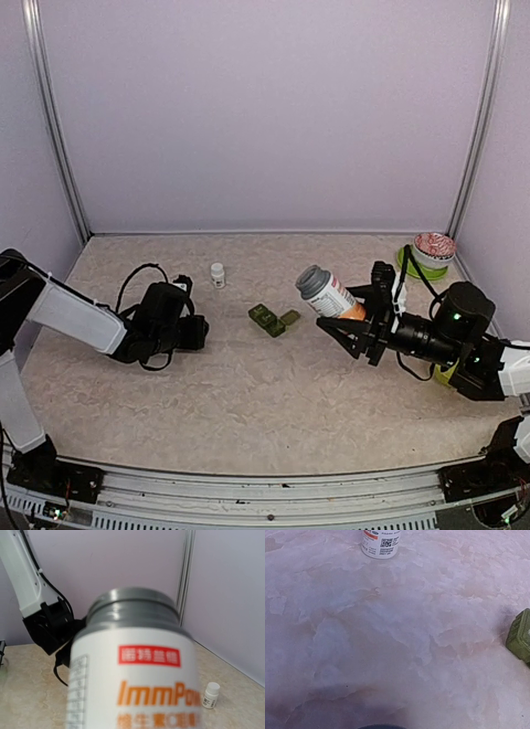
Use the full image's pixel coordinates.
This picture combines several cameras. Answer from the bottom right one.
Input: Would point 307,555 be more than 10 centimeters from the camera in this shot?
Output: Yes.
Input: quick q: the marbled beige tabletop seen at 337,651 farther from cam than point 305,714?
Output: Yes.
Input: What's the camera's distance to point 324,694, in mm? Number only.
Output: 115
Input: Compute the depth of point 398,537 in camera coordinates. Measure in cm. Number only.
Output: 16.4
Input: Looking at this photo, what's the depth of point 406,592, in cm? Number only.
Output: 16.5
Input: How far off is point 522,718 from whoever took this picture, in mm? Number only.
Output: 134
